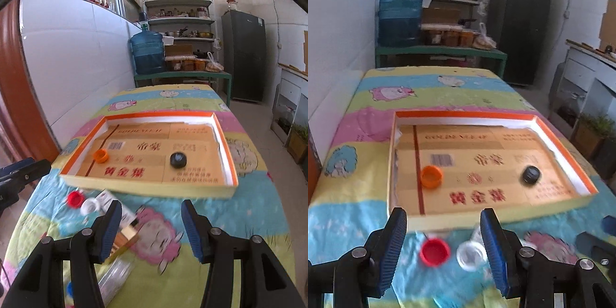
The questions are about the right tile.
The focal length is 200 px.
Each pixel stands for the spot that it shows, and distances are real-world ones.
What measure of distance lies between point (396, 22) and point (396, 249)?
121.7 cm

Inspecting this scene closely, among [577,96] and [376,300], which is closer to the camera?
[376,300]

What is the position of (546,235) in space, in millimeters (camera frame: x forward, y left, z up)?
(233, -110, -103)

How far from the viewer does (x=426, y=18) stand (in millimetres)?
1050

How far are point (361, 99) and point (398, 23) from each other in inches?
31.23

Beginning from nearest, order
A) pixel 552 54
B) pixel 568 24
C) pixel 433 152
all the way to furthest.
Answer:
pixel 433 152
pixel 568 24
pixel 552 54

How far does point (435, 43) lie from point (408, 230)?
3.853 feet

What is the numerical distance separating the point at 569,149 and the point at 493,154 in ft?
0.650

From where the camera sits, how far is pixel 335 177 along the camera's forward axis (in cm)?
25.2

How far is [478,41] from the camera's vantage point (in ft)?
3.811

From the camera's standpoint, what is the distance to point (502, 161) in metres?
0.328

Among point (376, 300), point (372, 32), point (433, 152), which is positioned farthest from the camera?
point (372, 32)

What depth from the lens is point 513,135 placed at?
1.319 ft

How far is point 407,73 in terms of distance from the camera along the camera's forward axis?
2.120ft

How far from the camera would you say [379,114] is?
0.398 metres

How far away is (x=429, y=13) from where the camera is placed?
3.399 ft

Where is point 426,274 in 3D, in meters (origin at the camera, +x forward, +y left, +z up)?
(0.177, 0.033, -0.120)

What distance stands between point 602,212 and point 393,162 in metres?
0.341

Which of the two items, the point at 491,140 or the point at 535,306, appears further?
the point at 491,140

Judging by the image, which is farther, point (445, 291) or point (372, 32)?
point (372, 32)

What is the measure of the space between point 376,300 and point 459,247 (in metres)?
0.106

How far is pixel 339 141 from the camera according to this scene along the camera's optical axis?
1.042 ft

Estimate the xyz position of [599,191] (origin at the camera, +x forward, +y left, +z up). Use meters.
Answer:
(0.315, -0.257, -0.067)
